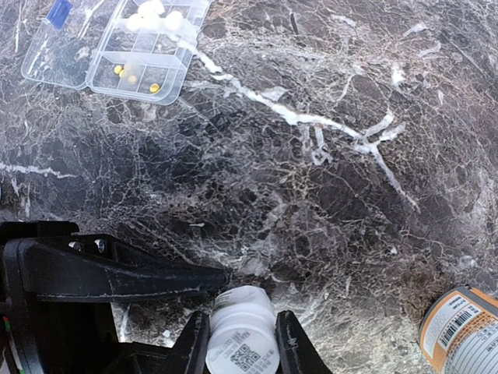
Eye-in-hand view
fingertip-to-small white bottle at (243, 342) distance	1.4 cm
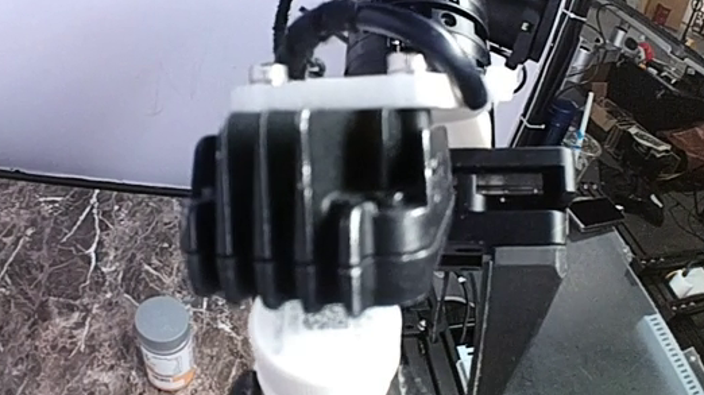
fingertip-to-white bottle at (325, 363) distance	3.4 cm
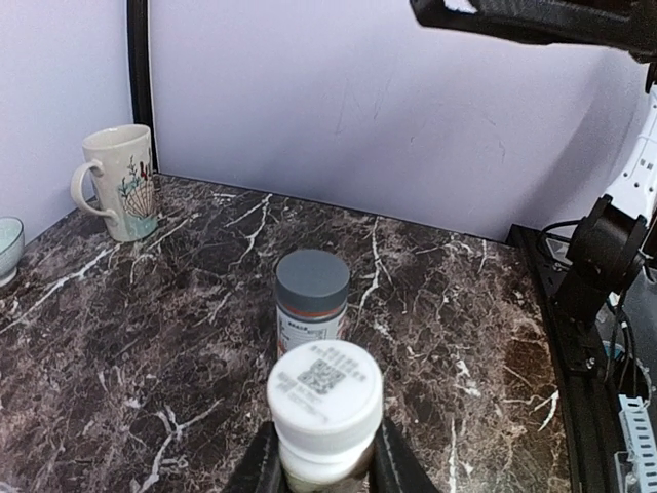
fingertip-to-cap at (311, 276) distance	14.9 cm
